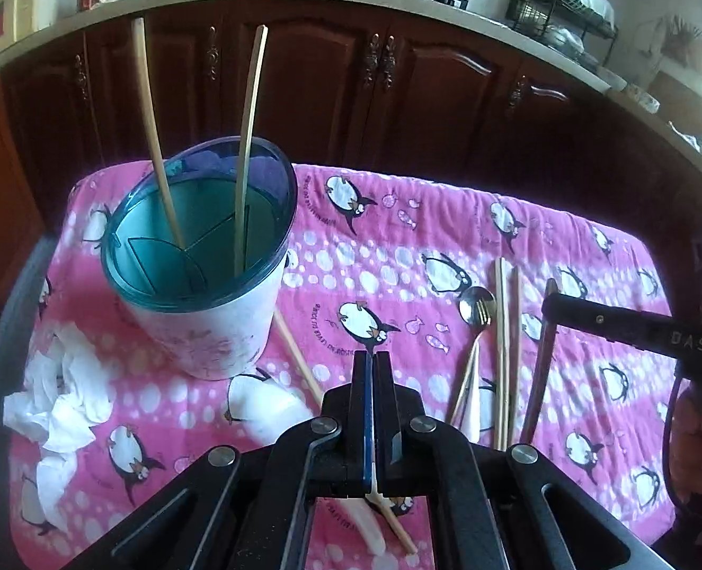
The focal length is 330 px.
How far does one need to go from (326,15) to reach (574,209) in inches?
40.11

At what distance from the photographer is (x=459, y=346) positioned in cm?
28.4

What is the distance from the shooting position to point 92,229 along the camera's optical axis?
26.5 centimetres

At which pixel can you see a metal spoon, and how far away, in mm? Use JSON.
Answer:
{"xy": [476, 309], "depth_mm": 312}

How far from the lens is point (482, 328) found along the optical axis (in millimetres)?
298

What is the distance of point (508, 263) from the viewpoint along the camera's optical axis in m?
0.357

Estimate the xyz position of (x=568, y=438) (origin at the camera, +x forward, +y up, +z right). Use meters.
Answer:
(0.228, -0.143, 0.199)

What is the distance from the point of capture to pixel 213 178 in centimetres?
20.6

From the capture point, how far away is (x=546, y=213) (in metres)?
0.368

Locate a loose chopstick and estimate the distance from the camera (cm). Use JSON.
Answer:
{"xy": [293, 346], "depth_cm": 26.1}

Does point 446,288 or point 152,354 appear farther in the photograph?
point 446,288

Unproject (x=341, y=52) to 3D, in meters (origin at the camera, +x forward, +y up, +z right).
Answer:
(0.649, 0.567, -0.030)

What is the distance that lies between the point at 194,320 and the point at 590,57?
65.58 inches

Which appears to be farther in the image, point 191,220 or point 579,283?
point 579,283

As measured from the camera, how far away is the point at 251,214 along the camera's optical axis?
0.682 ft

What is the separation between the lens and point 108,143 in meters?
0.695

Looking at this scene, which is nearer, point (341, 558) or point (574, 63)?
point (341, 558)

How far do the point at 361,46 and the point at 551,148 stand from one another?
28.50 inches

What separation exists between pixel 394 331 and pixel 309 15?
73.4 centimetres

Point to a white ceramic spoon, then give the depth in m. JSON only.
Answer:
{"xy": [267, 409], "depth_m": 0.221}
